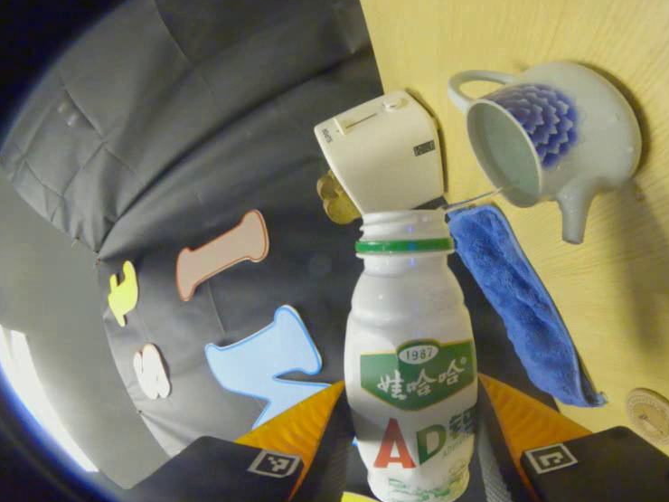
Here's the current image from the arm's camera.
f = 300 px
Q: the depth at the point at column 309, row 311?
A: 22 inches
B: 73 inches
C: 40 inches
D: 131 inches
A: A
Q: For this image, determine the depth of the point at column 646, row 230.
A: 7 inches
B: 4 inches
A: B
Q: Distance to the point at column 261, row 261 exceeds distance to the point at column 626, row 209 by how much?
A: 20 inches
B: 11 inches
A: A
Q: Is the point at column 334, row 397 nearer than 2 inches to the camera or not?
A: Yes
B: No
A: B
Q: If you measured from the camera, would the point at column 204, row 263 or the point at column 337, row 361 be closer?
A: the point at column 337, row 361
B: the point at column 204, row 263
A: A
